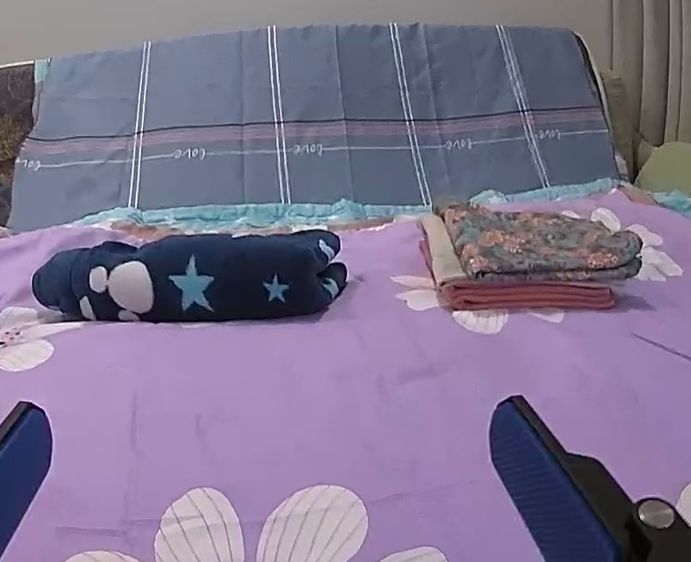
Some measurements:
what is distance of the spot at pixel 159,193 to the camera
Measure in inches. Use a full sentence. Answer: The camera sees the spot at pixel 159,193 at a depth of 40.4 in.
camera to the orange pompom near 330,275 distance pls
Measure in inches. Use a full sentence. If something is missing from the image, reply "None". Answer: None
At what distance from the camera does the purple flowered bed cover near 367,384 appear (inches)? Use a full sentence. If something is missing from the image, reply "None". Answer: Measured from the camera, the purple flowered bed cover near 367,384 is 16.7 in away.
